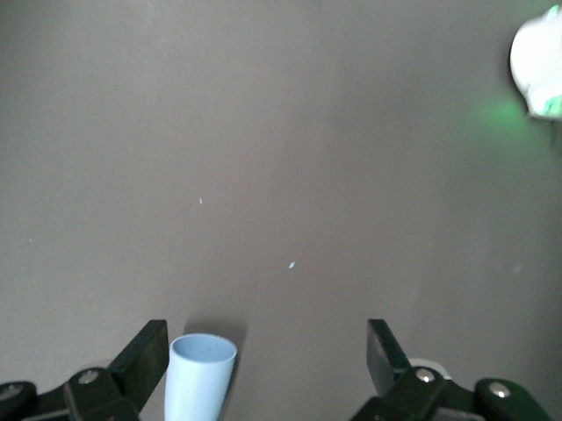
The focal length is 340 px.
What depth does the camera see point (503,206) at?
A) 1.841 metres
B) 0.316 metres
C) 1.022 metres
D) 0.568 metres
D

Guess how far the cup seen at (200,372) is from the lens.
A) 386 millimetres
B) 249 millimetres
A

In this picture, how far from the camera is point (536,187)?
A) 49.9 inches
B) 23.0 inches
B

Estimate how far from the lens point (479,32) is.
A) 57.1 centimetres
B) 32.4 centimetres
A

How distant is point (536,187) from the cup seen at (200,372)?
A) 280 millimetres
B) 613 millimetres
B

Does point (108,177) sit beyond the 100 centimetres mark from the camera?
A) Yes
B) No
B

